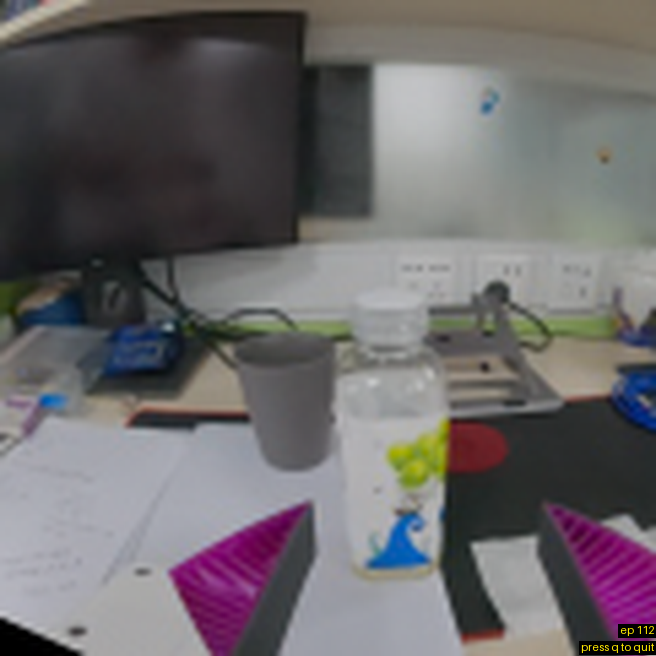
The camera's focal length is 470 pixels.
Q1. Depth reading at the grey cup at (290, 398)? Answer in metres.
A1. 0.361 m

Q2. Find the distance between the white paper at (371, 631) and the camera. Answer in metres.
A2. 0.233 m

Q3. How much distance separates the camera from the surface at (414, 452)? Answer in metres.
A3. 0.226 m

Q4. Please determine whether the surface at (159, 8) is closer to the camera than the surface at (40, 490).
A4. No

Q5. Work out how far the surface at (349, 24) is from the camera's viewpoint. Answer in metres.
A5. 0.569 m

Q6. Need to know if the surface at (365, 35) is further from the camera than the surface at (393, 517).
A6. Yes

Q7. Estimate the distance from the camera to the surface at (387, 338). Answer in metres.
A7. 0.224 m

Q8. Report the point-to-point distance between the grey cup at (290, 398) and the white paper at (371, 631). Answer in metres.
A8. 0.183 m

